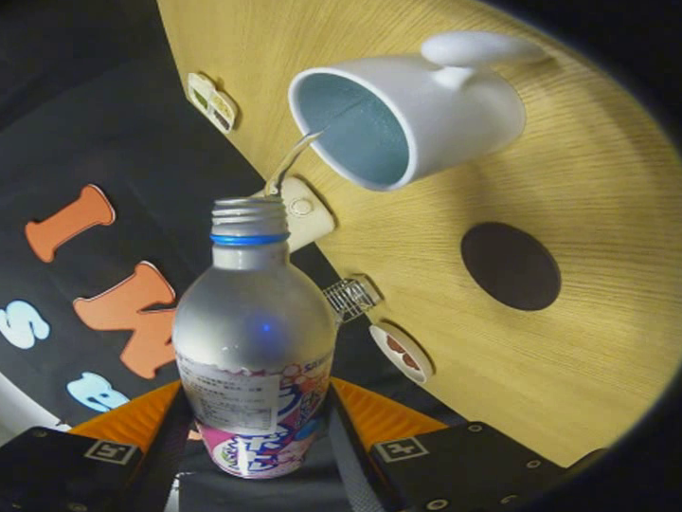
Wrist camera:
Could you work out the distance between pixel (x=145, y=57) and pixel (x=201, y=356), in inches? Somewhere around 33.8 inches.
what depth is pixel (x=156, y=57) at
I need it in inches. About 20.6 inches.
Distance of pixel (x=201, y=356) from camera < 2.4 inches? No
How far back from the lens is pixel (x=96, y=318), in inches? Depth: 24.2 inches.
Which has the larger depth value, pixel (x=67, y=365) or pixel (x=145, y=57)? Looks like pixel (x=67, y=365).
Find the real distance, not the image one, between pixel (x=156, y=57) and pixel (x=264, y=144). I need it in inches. 19.9 inches or so.
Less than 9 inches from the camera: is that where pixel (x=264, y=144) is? No
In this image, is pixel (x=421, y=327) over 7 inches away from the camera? Yes
